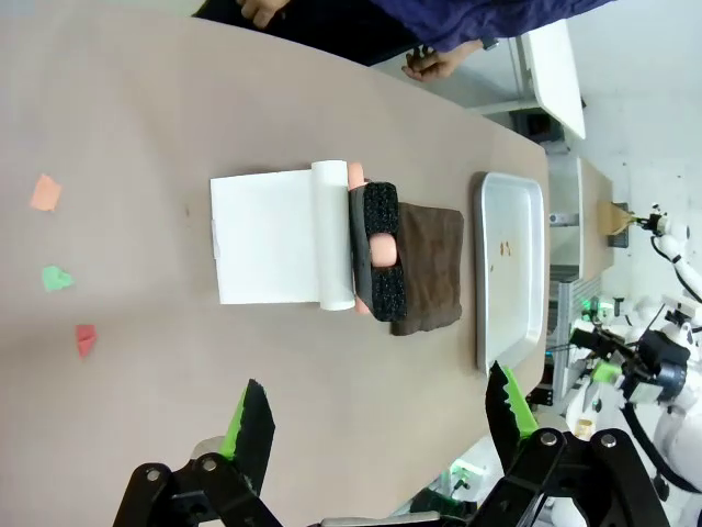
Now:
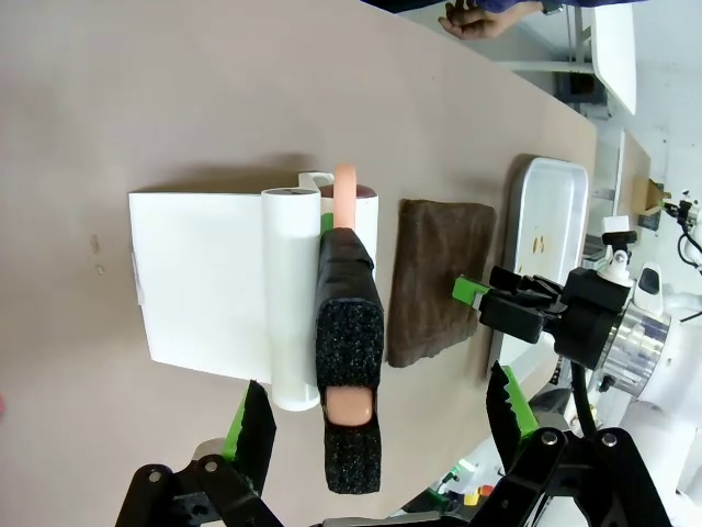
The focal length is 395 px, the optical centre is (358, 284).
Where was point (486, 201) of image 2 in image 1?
[453, 207]
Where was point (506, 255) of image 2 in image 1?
[477, 254]
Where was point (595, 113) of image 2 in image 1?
[554, 149]
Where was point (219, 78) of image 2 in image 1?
[264, 110]
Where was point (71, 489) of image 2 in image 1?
[142, 424]
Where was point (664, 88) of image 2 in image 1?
[617, 113]
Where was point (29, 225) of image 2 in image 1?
[140, 192]
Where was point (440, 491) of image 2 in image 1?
[453, 498]
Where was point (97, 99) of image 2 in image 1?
[189, 115]
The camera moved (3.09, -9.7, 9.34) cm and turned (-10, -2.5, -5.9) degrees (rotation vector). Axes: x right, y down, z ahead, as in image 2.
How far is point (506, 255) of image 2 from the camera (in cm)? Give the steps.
Same point in image 1: (477, 254)
Lens distortion: small
Corrected for the turn = (477, 254) rotated by (10, 2.5, 5.9) degrees = (506, 196)
Parallax in y = 196 - 255 = -59 px
Pixels from centre = 196 - 284 = -88 px
Depth = (focal length × move down - pixels from centre × move ahead) / parallax = (395 × (-9.7) - (-88) × 9.34) / (-59) = (-3831.5 - (-821.92)) / (-59) = -3009.58 / (-59) = 51.0 cm
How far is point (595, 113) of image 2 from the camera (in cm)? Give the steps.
Same point in image 1: (554, 149)
Lens distortion: too large to triangulate
Estimated depth ≈ 329.1 cm
